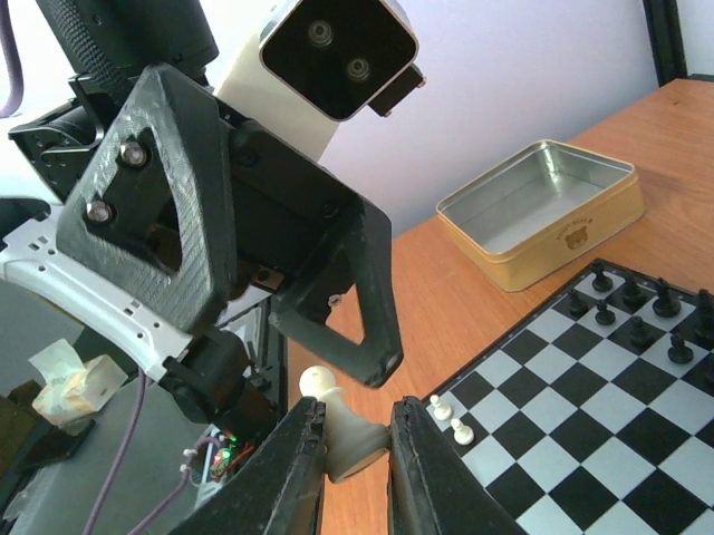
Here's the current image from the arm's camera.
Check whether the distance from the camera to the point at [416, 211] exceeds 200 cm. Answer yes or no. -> No
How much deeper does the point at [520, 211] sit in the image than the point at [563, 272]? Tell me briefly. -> About 15.1 cm.
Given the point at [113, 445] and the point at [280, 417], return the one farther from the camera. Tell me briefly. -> That would be the point at [113, 445].
